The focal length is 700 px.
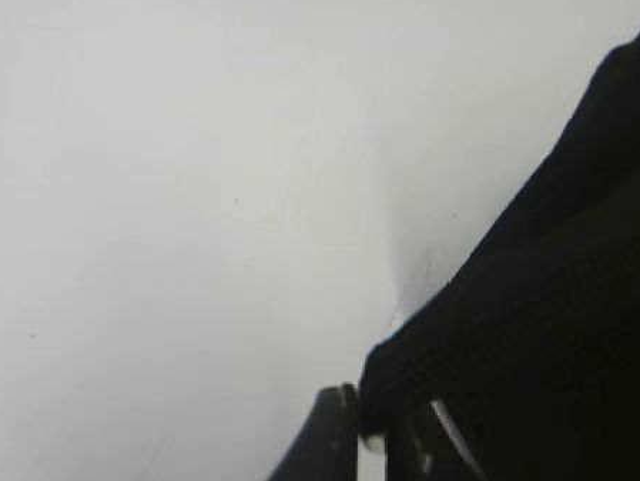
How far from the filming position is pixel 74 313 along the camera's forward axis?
0.943ft

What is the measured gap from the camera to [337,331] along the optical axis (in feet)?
0.938

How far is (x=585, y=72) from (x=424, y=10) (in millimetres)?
95

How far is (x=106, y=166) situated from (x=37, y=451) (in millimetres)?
131

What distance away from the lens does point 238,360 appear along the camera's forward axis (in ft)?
0.912

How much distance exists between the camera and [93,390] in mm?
270

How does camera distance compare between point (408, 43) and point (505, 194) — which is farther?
point (408, 43)

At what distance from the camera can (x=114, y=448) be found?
0.258 metres

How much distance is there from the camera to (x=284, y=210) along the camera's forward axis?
31.8cm

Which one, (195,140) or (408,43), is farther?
(408,43)

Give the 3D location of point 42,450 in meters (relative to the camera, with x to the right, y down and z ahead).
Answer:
(-0.099, 0.075, 0.257)

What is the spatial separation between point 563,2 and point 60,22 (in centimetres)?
27.9

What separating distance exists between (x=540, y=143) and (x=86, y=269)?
0.220 m

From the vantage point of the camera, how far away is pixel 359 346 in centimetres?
28.3

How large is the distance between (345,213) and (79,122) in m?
0.135

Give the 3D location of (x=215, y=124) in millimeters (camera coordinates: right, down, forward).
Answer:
(-50, -56, 345)

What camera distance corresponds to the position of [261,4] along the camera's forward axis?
15.54 inches

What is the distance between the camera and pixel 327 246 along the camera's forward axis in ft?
1.013

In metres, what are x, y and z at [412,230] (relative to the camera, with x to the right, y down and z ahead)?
(0.042, -0.005, 0.315)

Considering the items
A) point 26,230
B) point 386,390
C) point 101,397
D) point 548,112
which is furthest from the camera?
point 548,112

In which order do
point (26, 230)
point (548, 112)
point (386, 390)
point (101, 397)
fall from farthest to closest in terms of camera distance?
point (548, 112) → point (26, 230) → point (101, 397) → point (386, 390)

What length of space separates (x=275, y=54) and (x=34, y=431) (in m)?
0.216

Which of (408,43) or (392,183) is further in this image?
(408,43)
